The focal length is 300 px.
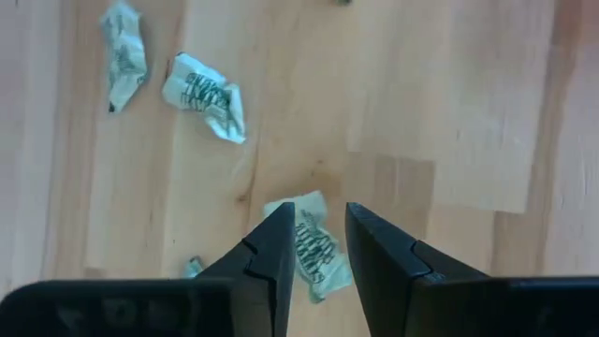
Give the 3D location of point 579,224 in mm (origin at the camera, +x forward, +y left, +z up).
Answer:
(137, -128, -26)

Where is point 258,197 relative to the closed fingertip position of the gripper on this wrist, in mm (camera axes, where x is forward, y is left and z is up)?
(43, 30, 4)

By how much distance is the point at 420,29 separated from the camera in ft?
0.468

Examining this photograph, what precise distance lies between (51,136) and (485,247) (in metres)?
0.228

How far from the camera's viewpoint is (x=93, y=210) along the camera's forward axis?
16.1cm

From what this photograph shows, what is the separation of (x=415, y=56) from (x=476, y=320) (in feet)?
0.417

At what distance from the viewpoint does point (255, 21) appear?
0.151 metres

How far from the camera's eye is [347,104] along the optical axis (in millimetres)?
147

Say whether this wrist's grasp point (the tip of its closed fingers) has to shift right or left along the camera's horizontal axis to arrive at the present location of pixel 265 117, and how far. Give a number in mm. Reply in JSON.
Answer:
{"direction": "left", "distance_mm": 27}

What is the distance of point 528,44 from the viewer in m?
0.138

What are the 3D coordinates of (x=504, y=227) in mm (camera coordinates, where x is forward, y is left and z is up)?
(140, -96, -27)

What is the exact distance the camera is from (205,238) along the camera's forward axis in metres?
0.155

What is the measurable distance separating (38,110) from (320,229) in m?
0.163

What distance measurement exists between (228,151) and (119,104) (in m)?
0.062

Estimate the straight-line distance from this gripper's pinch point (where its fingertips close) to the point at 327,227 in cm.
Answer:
4.1

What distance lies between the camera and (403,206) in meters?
0.145

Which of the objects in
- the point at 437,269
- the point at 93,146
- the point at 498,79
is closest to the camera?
the point at 437,269

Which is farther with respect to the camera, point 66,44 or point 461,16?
point 66,44

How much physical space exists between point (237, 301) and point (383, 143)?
0.404 feet

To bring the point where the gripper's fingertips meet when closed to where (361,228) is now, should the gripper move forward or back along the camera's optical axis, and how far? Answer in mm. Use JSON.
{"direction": "back", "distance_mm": 19}

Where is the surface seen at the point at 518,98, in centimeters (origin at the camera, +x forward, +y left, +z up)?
(13.9, -10.1, 3.2)

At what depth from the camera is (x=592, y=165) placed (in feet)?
0.445

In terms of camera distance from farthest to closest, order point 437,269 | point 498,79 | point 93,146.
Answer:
point 93,146, point 498,79, point 437,269

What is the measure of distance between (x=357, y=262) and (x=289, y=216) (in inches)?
1.00

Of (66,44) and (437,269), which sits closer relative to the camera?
(437,269)

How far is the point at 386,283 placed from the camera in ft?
0.244
